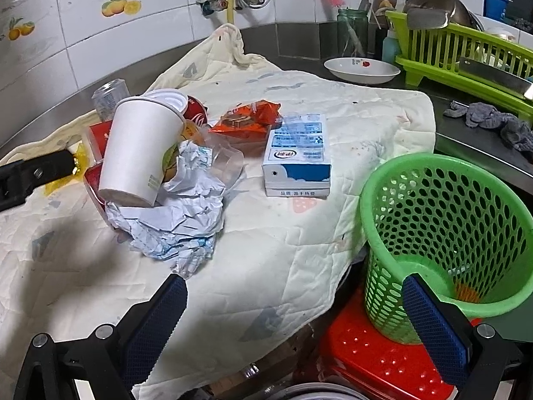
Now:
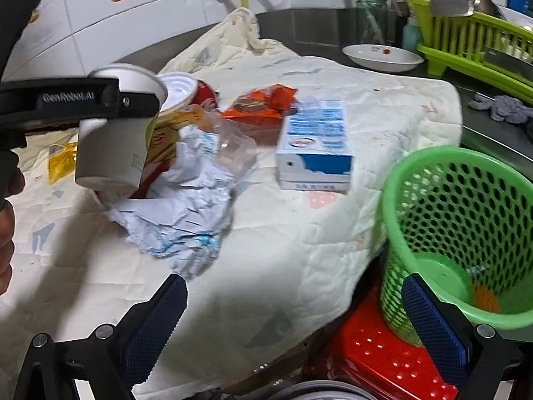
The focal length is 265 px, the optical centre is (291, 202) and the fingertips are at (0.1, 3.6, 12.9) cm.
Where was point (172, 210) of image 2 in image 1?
[170, 217]
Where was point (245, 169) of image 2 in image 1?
[234, 179]
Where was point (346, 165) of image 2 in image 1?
[326, 173]
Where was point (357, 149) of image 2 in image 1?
[335, 158]
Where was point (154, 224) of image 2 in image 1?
[155, 229]
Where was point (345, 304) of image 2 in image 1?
[329, 302]
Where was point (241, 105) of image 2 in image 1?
[229, 120]
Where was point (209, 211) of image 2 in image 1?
[205, 216]
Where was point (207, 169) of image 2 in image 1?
[202, 179]
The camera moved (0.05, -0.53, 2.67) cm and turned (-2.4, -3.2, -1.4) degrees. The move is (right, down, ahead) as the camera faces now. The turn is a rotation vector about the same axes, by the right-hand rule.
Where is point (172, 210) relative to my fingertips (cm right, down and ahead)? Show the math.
In image 1: (170, 217)
Lens distortion: small
Without the rotation = (170, 217) rotated by (2.4, 3.2, 1.4) degrees = (187, 203)
Disparity in x = 187 - 172 = 15 px
Pixels from centre = 187 - 291 = -104 px
Depth = (focal length * move right - pixels from centre * move ahead) / disparity = (265 * 0.05 - (-104) * 2.67) / 15 = (13.25 - (-277.68)) / 15 = 290.93 / 15 = 19.4 cm
Right of the camera: about -9.4 cm
Down from the camera: about 0.6 cm
Offset = (right, down, depth) - fingertips = (-9.4, 0.6, 19.4) - (0.1, 3.6, 12.9) = (-9.5, -3.0, 6.5) cm
Is that point where the fingertips would close? no
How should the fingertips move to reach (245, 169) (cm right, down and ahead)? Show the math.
In image 1: (234, 179)
Lens distortion: small
Without the rotation = (234, 179) rotated by (2.4, 3.2, 1.4) degrees = (250, 167)
Disparity in x = 250 - 245 = 5 px, too small to triangulate
Estimated depth: about 26.3 cm
Right of the camera = (x - centre x) * depth / focal length = (245 - 291) * 26.3 / 265 = -4.6 cm
Down from the camera = (y - centre y) * depth / focal length = (169 - 202) * 26.3 / 265 = -3.3 cm
Offset = (right, down, depth) - fingertips = (-4.6, -3.3, 26.3) - (0.1, 3.6, 12.9) = (-4.7, -6.9, 13.4) cm
Is that point where the fingertips would close? no
